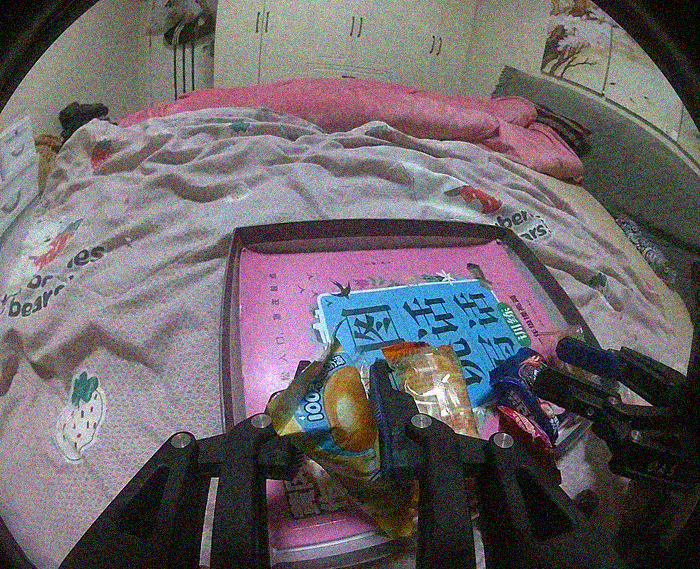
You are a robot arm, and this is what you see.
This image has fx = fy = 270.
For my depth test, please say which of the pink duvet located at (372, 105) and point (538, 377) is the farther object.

pink duvet located at (372, 105)

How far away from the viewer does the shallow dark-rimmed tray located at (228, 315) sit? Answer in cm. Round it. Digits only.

15

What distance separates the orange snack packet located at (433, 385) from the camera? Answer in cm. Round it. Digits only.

14

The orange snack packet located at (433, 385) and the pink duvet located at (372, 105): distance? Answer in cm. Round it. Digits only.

64

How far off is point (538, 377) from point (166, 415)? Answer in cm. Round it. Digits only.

23

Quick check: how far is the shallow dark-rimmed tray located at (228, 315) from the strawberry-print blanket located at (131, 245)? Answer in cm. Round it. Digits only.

15

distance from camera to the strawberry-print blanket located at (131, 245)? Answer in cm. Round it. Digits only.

20

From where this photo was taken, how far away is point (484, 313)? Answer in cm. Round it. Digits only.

22

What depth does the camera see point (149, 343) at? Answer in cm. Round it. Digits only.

15

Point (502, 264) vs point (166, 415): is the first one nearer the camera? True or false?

False.

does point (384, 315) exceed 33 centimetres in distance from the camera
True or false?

False.

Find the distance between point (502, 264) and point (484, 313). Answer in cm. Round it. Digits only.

9

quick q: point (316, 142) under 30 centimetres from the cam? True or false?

False.

